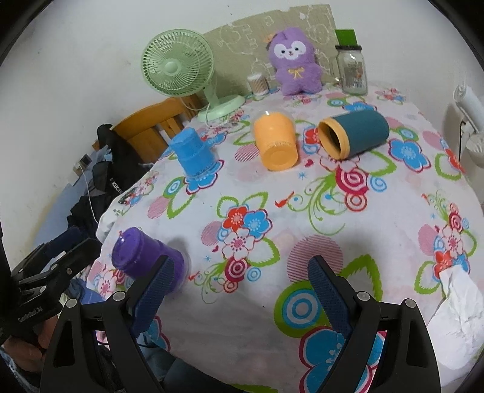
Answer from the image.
Using top-left origin pixel coordinates, which of the purple plush toy or the purple cup located at (x=136, y=251) has the maximum vertical coordinate?
The purple cup
Seen from the camera, does reaching the blue cup located at (x=194, y=153) from its right put the hand between the purple plush toy and the blue cup located at (x=194, y=153)?
Yes
To carry the purple cup located at (x=136, y=251) over to the purple plush toy, should the arm head toward the right side of the frame?
Yes
Which way should the purple cup located at (x=136, y=251) be pushed to move it toward the nearest side edge of the photo, right or left?
Left
Would a line sliding down from the top of the photo reach the purple plush toy before the orange cup located at (x=274, y=128)?
Yes
If detections are sorted by top-left-origin y in descending order, which comes first, the purple cup located at (x=136, y=251) or the orange cup located at (x=274, y=128)?
The purple cup
